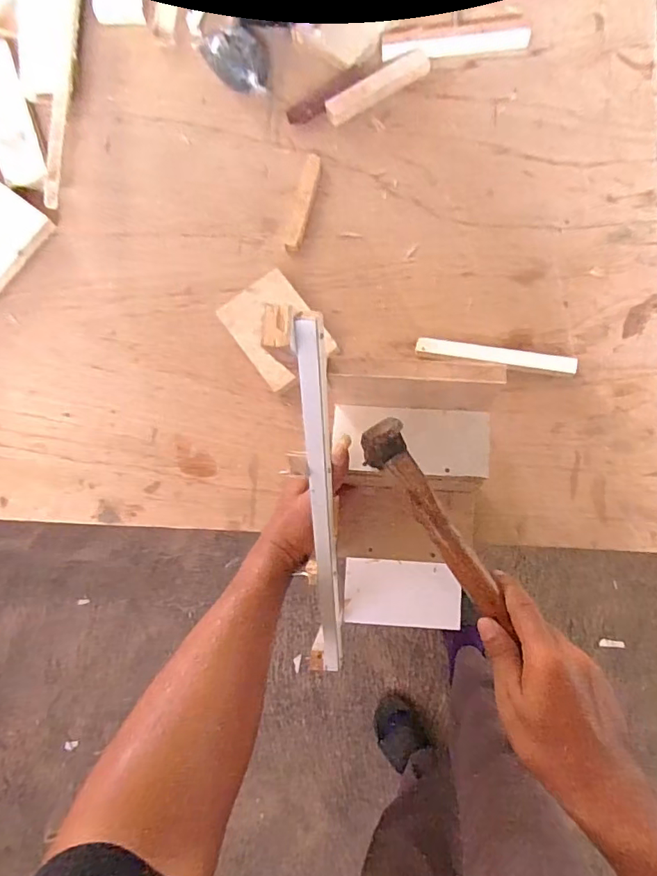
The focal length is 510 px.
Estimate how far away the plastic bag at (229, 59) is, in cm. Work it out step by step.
Opposite edges: (200, 54), (268, 54)
Real size ≈ 8.6 cm
Size in pixels = 268 − 200 = 68 px
Distance from the camera = focal length × real size / size in pixels = 510 × 8.6 / 68 = 64.5 cm
